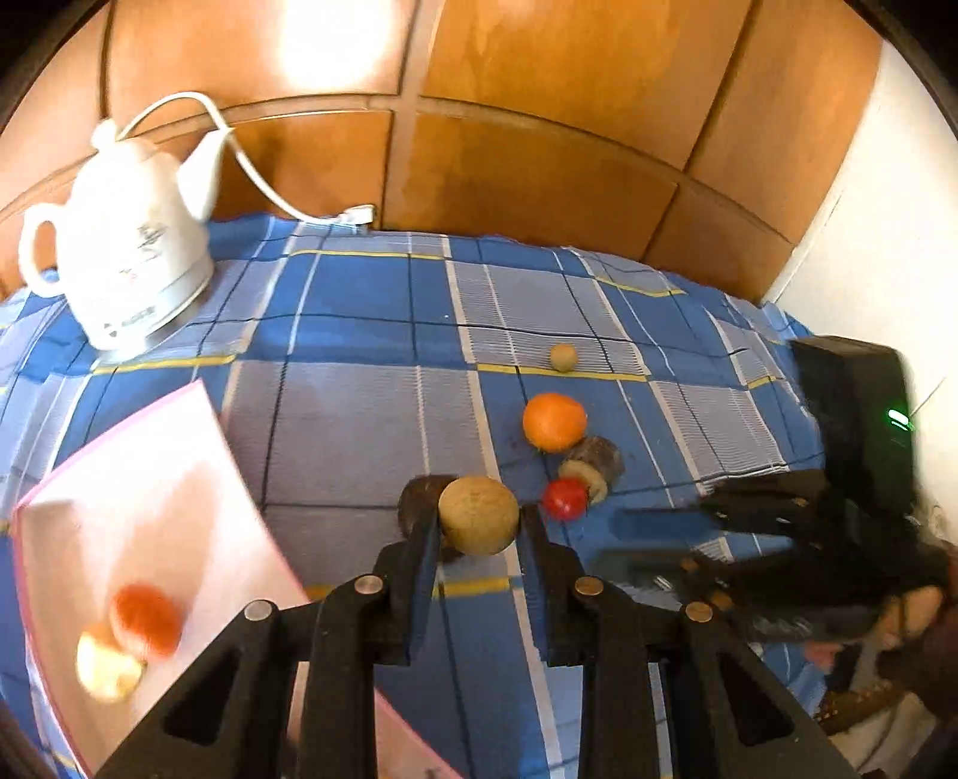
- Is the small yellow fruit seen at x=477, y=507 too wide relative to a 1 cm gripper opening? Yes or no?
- yes
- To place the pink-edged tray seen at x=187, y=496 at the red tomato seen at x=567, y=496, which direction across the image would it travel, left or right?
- right
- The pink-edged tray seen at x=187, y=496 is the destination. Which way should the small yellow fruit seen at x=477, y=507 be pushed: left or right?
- left
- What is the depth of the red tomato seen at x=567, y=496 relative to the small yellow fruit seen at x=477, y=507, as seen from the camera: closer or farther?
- farther
